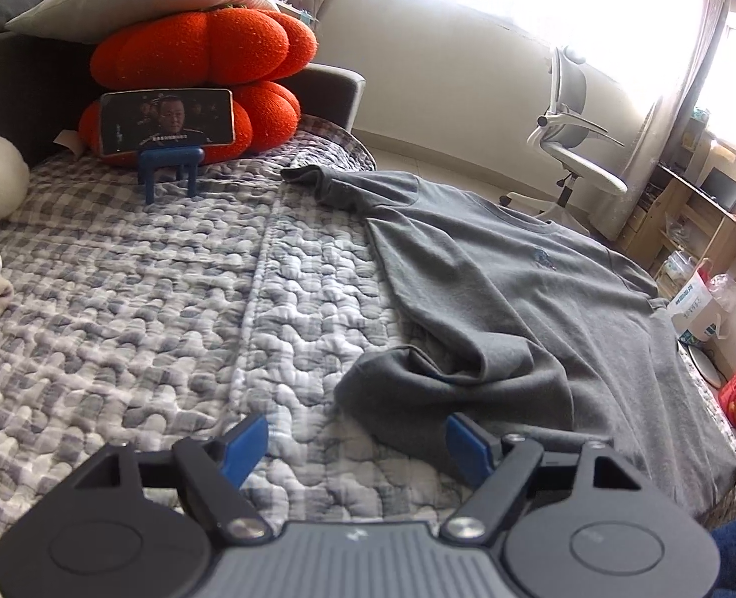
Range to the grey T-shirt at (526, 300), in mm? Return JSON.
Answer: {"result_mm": 356}
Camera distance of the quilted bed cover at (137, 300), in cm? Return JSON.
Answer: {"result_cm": 25.5}
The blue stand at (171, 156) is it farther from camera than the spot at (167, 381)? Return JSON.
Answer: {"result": true}
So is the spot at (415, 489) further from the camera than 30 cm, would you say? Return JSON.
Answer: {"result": false}
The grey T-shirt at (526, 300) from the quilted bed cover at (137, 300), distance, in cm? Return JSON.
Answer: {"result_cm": 35.6}
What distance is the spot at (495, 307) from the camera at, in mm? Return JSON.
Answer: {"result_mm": 306}
